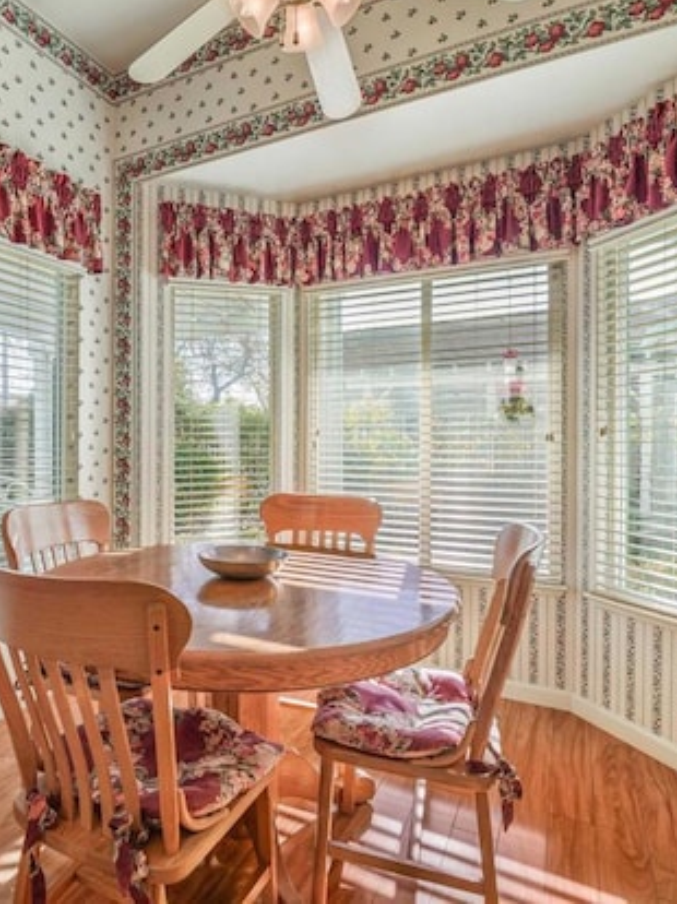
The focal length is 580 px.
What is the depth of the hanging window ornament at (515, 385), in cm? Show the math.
Opposite edges: (506, 350), (523, 420)
Real size ≈ 34.9 cm
Apparent size = √((523 − 506)² + (420 − 350)²) = 72 px
Distance = focal length × real size ÷ apparent size = 580 × 34.9 ÷ 72 = 281.1 cm
